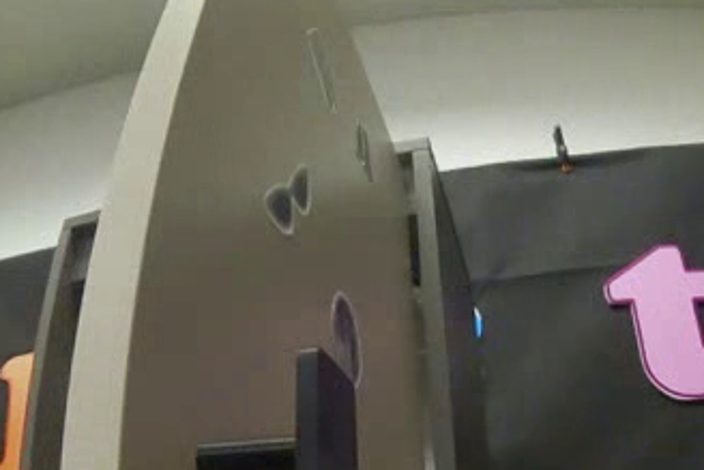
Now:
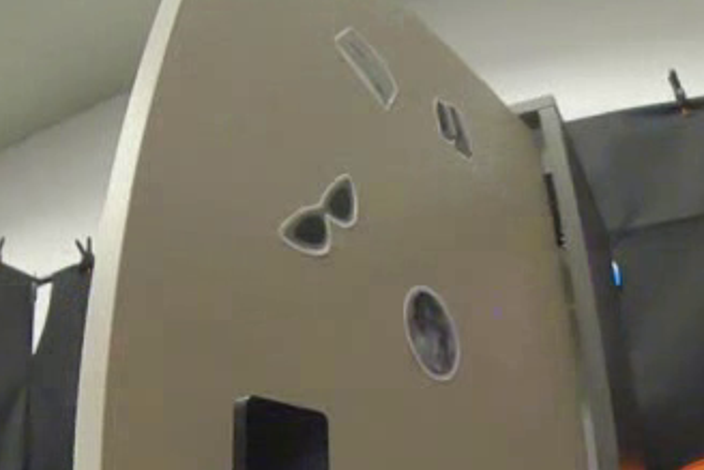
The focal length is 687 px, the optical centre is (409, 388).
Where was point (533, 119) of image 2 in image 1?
[407, 159]
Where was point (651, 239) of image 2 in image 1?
[516, 291]
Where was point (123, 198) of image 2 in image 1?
moved
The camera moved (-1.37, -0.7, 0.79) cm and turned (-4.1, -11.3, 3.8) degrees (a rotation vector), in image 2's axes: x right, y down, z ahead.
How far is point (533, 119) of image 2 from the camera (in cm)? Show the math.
In image 1: (407, 159)
Lens distortion: too large to triangulate
Estimated depth ≈ 58.8 cm
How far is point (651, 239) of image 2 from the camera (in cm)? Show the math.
In image 1: (516, 291)
Lens distortion: too large to triangulate
Estimated depth ≈ 92.6 cm
